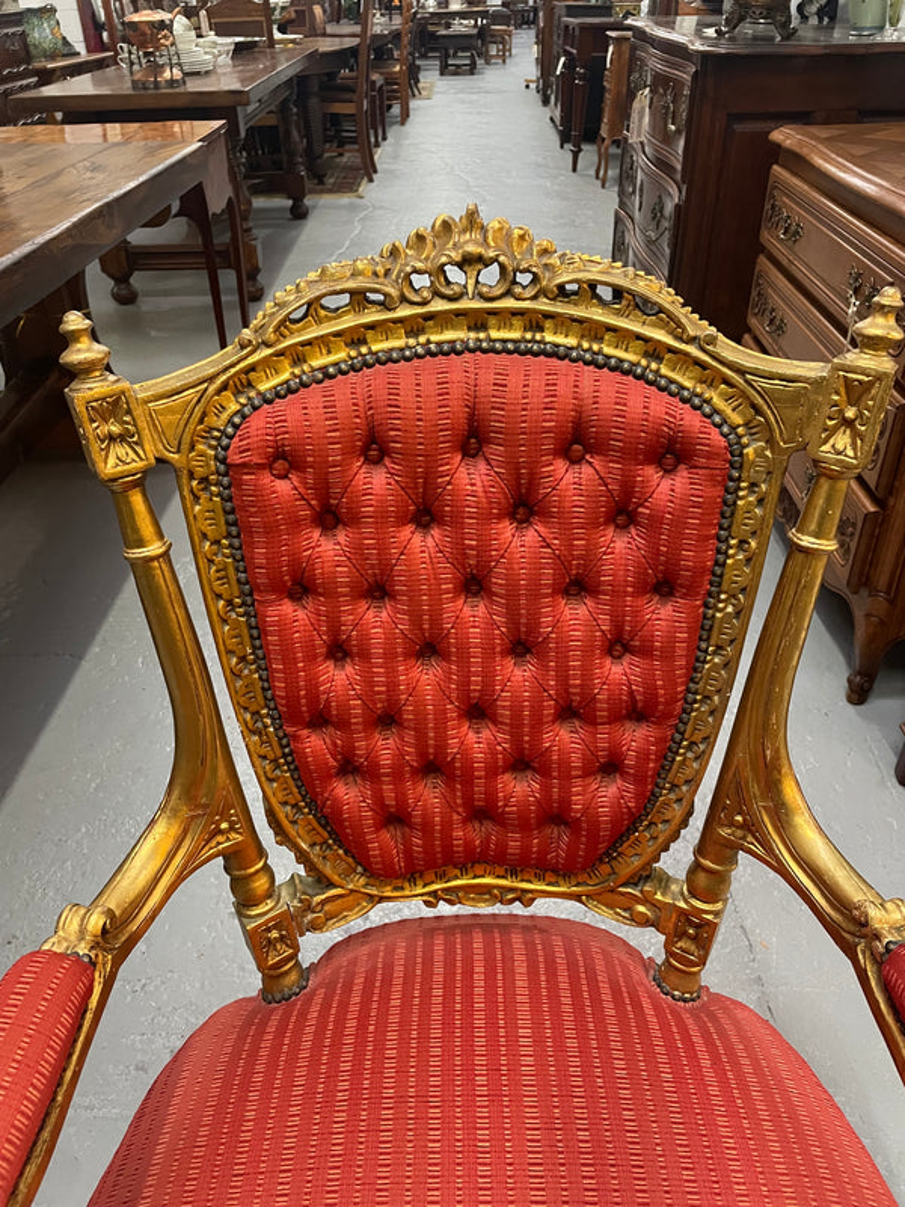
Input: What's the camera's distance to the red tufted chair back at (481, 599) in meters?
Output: 1.024 metres
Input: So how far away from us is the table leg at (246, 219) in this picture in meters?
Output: 3.241 metres
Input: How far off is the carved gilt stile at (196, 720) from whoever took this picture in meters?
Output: 1.047 metres
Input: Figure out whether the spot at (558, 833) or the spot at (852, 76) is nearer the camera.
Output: the spot at (558, 833)
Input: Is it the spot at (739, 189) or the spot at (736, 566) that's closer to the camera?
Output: the spot at (736, 566)
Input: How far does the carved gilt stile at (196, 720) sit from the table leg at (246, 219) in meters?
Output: 2.480 metres
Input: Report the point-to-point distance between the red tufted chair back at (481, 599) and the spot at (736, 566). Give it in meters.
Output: 0.211 metres
